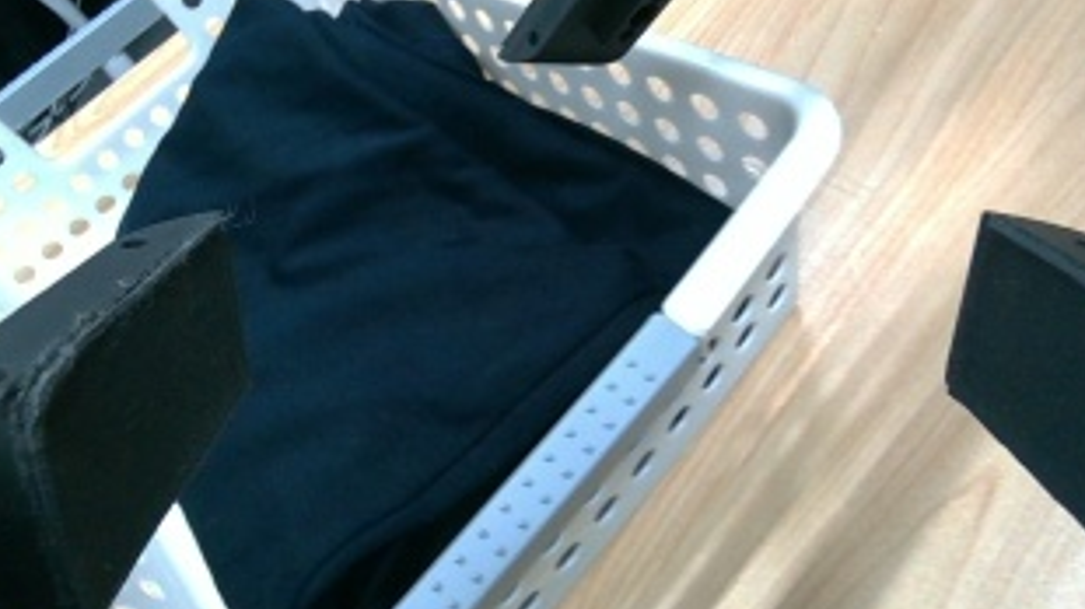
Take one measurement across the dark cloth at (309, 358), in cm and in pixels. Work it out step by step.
Physical span ≈ 15.6 cm
Edge pixels: (195, 526), (495, 87)
Span in the image = sqrt((495 - 195)^2 + (526 - 87)^2) = 532 px
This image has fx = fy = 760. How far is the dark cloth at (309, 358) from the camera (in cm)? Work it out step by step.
Distance = focal length * physical span / span in the image = 760 * 15.6 / 532 = 22.3 cm
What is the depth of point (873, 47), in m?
0.286
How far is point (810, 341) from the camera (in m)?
0.226
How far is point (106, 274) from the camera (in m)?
0.074
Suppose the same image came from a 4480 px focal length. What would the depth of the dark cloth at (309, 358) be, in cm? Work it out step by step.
Distance = focal length * physical span / span in the image = 4480 * 15.6 / 532 = 131.4 cm
